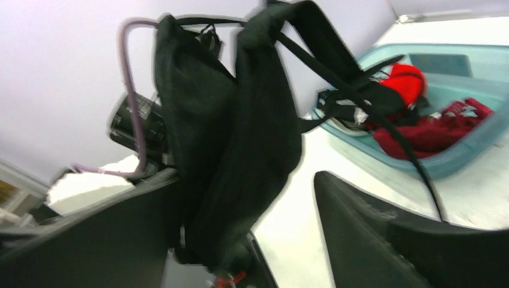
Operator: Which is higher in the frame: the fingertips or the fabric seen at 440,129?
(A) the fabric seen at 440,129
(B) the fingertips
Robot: (A)
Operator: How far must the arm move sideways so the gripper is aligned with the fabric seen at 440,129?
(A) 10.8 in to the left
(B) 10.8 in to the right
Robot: (B)
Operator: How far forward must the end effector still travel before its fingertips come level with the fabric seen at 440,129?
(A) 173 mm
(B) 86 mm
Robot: (A)
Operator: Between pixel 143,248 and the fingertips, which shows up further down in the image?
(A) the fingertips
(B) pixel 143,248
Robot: (B)
